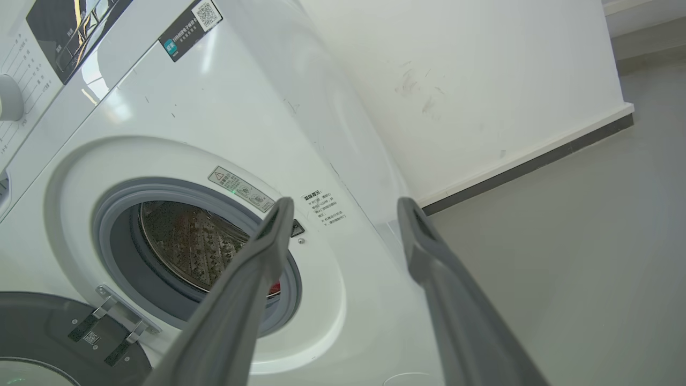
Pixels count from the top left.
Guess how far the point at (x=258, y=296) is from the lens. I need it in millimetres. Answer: 75 mm
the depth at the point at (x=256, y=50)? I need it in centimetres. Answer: 24.8 cm
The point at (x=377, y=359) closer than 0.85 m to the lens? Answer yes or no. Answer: yes
